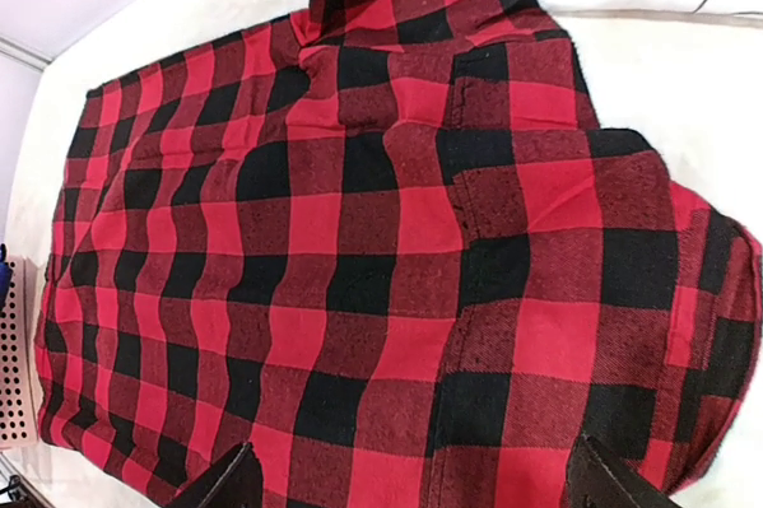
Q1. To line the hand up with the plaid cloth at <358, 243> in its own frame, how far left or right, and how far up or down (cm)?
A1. left: 3 centimeters / down: 2 centimeters

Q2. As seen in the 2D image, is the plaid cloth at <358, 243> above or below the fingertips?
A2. above

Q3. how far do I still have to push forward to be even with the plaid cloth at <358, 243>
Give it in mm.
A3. around 177 millimeters

